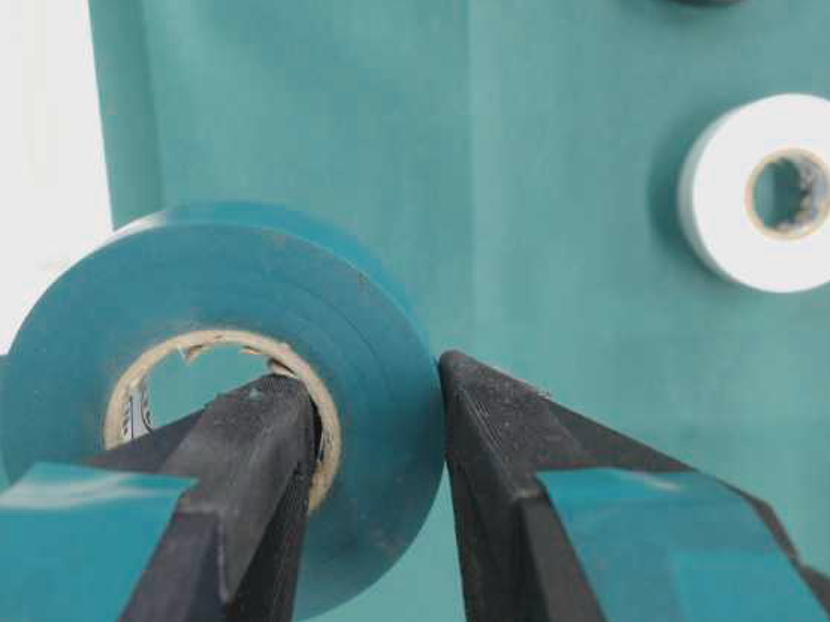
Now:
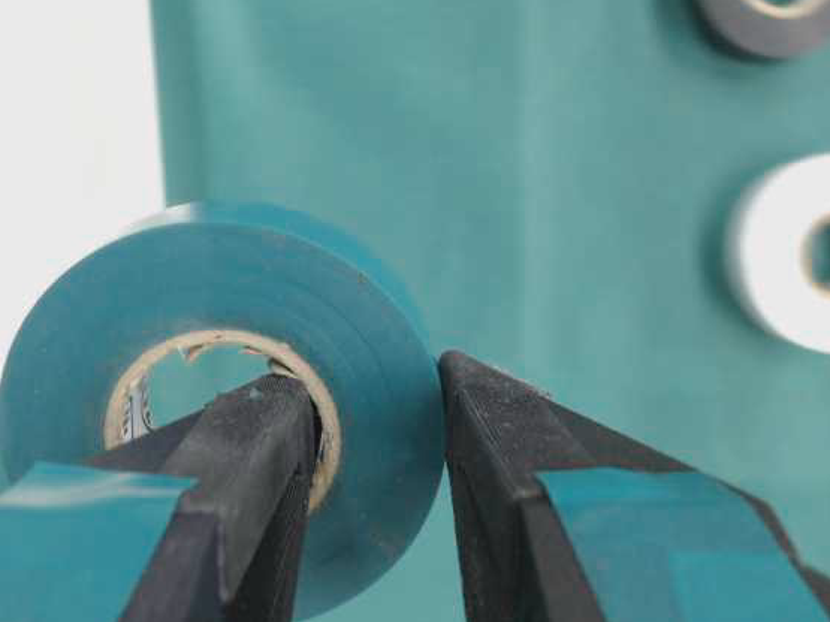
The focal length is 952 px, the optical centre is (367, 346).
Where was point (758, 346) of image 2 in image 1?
[714, 292]
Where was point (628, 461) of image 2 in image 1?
on the gripper
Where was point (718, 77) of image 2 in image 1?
[665, 23]
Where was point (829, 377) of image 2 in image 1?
[785, 320]
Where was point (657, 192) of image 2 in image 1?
[607, 141]
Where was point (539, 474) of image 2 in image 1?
on the gripper
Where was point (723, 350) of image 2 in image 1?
[678, 297]
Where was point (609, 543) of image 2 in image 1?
on the gripper
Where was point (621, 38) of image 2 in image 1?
out of view
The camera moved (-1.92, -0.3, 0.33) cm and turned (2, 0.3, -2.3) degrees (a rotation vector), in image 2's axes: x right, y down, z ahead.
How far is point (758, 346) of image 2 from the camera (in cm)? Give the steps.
Match in image 1: (714, 292)
Lens distortion: small
Without the rotation = (714, 292) rotated by (-2, -0.3, 2.3) degrees = (709, 339)
Parallax in x = 709 - 758 = -49 px
Pixels from centre = 709 - 367 = 342 px
Depth = (focal length * move right - pixels from centre * move ahead) / parallax = (952 * (-1.92) - 342 * 0.33) / (-49) = (-1827.84 - 112.86) / (-49) = -1940.7 / (-49) = 39.6 cm
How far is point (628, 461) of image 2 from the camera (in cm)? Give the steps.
Match in image 1: it moves with the camera, so can't triangulate
Estimated depth ~ 10.5 cm
